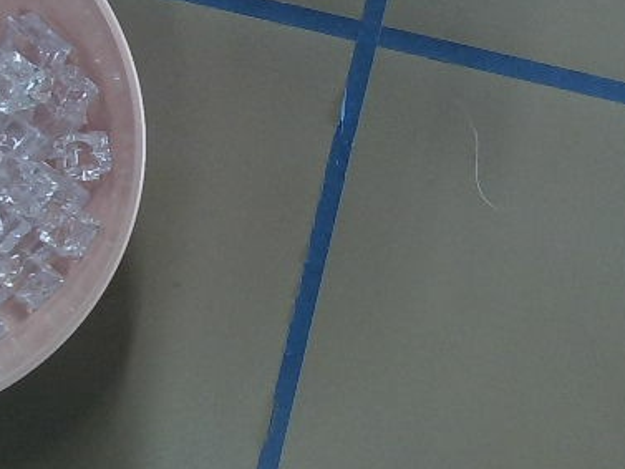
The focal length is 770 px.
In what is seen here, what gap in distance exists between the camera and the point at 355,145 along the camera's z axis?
0.372m

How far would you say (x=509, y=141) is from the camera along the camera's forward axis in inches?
14.94

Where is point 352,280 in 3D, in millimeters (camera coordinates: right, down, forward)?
(19, 22, 373)

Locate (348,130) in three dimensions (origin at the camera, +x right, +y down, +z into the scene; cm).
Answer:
(1.7, -5.0, 37.2)

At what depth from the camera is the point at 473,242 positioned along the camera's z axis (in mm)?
378

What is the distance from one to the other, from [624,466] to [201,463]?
20.6 centimetres

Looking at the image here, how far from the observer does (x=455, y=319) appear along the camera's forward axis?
1.239 ft

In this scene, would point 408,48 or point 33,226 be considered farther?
point 408,48

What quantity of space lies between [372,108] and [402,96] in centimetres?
1.6

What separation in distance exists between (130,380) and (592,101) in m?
0.261

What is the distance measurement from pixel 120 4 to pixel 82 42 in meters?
0.055

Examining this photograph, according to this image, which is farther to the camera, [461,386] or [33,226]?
[461,386]

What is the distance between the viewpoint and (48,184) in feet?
1.058

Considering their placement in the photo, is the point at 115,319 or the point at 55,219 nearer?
the point at 55,219

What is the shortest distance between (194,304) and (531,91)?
0.192 metres

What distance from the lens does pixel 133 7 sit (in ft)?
1.186

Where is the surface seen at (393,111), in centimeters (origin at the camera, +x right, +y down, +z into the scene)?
(3.9, -5.9, 37.4)

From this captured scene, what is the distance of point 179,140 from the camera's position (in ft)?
1.194

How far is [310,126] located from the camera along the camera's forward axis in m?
0.370

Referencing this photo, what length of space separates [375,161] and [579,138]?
0.100m

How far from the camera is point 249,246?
368 millimetres
